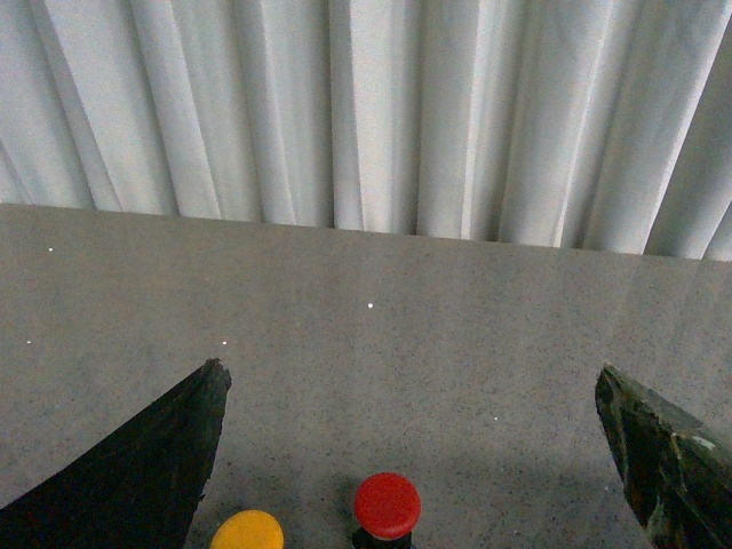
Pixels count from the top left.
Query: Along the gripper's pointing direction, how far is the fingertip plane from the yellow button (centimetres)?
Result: 6.9cm
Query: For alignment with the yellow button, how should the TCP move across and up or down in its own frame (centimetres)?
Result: 7.2cm left, 17.0cm down
